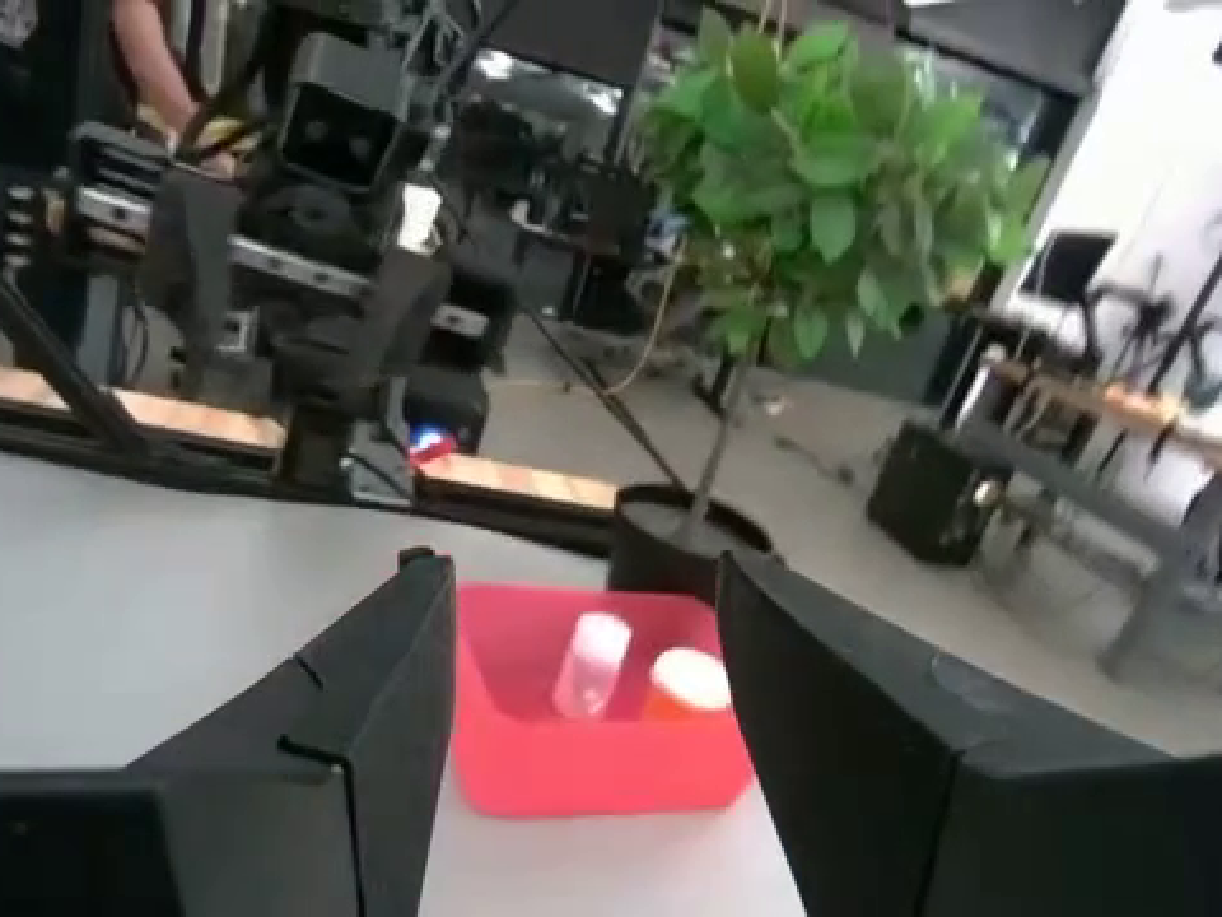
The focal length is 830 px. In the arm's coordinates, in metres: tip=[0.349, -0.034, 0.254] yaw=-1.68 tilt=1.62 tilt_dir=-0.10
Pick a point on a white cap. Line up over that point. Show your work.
White cap: at (688, 673)
Spot straight below the gripper: below the picture
Offset right in the picture ≈ 0.130 m
Offset up in the picture ≈ 0.301 m
Picture right, in the arm's axes = (cos(yaw), sin(yaw)) = (cos(-1.68), sin(-1.68)) = (-0.109, -0.994)
Picture up, in the arm's axes = (-sin(yaw), cos(yaw)) = (0.994, -0.109)
Move = offset right × picture right + offset up × picture up = 0.130 × (-0.109, -0.994) + 0.301 × (0.994, -0.109) = (0.285, -0.162) m
Goal = tip + move = (0.349, -0.034) + (0.285, -0.162) = (0.634, -0.196) m
Length of the move = √(0.285² + (-0.162)²) = 0.328 m
Lined up already (within 0.02 m)? 0.328 ≥ 0.02, so no
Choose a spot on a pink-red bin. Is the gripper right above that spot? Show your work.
Pink-red bin: at (546, 765)
Spot straight below the gripper: below the picture
Offset right in the picture ≈ 0.055 m
Offset up in the picture ≈ 0.237 m
Picture right, in the arm's axes = (cos(yaw), sin(yaw)) = (cos(-1.68), sin(-1.68)) = (-0.109, -0.994)
Picture up, in the arm's axes = (-sin(yaw), cos(yaw)) = (0.994, -0.109)
Move = offset right × picture right + offset up × picture up = 0.055 × (-0.109, -0.994) + 0.237 × (0.994, -0.109) = (0.230, -0.081) m
Goal = tip + move = (0.349, -0.034) + (0.230, -0.081) = (0.579, -0.115) m
Length of the move = √(0.230² + (-0.081)²) = 0.244 m
Lined up (within 0.02 m)? 0.244 ≥ 0.02, so no
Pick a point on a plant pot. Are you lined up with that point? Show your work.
Plant pot: at (660, 564)
Spot straight below the gripper: below the picture
Offset right in the picture ≈ 0.122 m
Offset up in the picture ≈ 0.399 m
Picture right, in the arm's axes = (cos(yaw), sin(yaw)) = (cos(-1.68), sin(-1.68)) = (-0.109, -0.994)
Picture up, in the arm's axes = (-sin(yaw), cos(yaw)) = (0.994, -0.109)
Move = offset right × picture right + offset up × picture up = 0.122 × (-0.109, -0.994) + 0.399 × (0.994, -0.109) = (0.383, -0.165) m
Goal = tip + move = (0.349, -0.034) + (0.383, -0.165) = (0.732, -0.199) m
Length of the move = √(0.383² + (-0.165)²) = 0.417 m
Lined up (within 0.02 m)? 0.417 ≥ 0.02, so no
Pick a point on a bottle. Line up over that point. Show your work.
Bottle: at (596, 650)
Spot straight below the gripper: below the picture
Offset right in the picture ≈ 0.081 m
Offset up in the picture ≈ 0.319 m
Picture right, in the arm's axes = (cos(yaw), sin(yaw)) = (cos(-1.68), sin(-1.68)) = (-0.109, -0.994)
Picture up, in the arm's axes = (-sin(yaw), cos(yaw)) = (0.994, -0.109)
Move = offset right × picture right + offset up × picture up = 0.081 × (-0.109, -0.994) + 0.319 × (0.994, -0.109) = (0.308, -0.115) m
Goal = tip + move = (0.349, -0.034) + (0.308, -0.115) = (0.657, -0.149) m
Length of the move = √(0.308² + (-0.115)²) = 0.329 m
Lined up already (within 0.02 m)? 0.329 ≥ 0.02, so no
